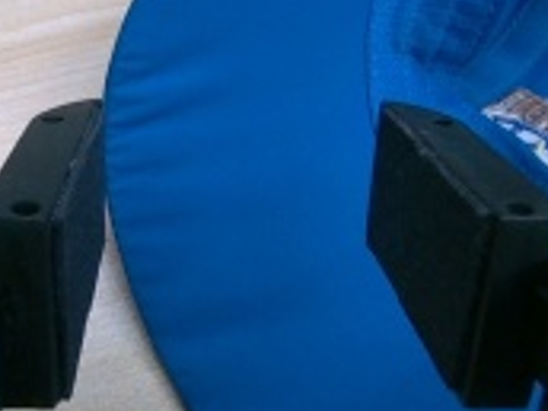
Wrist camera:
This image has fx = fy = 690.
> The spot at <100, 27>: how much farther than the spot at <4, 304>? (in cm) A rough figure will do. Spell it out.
Eleven centimetres.
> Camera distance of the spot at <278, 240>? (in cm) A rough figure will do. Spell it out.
Fifteen centimetres.
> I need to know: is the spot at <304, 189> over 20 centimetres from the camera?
No.
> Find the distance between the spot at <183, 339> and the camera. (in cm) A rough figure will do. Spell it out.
Fourteen centimetres.
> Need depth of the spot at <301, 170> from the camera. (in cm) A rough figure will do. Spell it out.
Sixteen centimetres.
